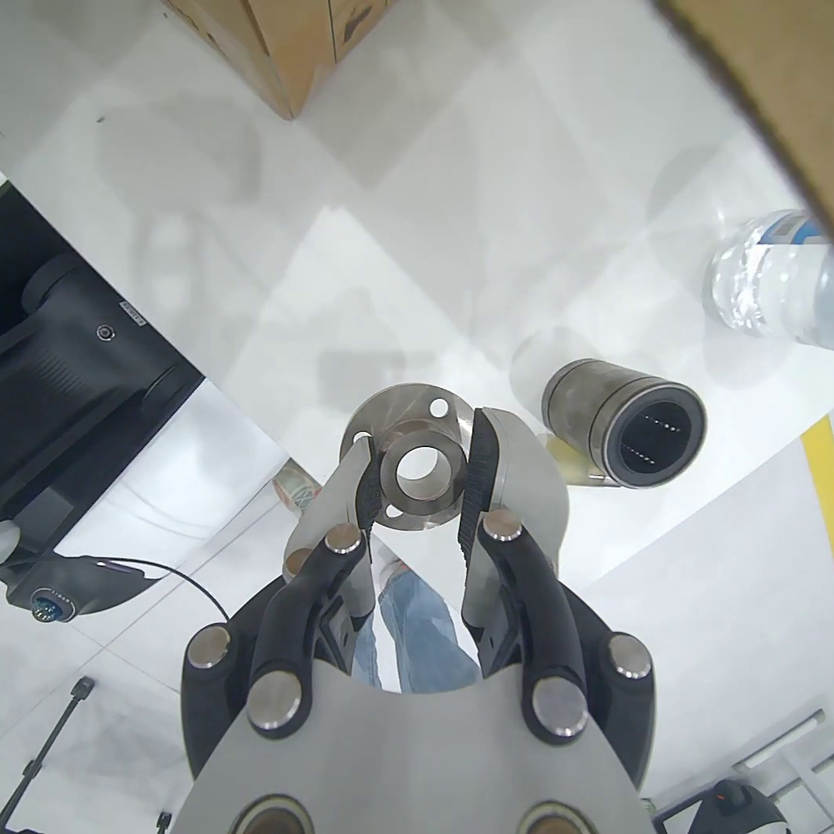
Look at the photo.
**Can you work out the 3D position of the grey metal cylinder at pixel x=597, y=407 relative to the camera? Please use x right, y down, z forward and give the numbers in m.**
(0.082, -0.003, 0.176)

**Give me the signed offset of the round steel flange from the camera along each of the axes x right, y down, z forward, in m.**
(-0.004, 0.002, 0.121)

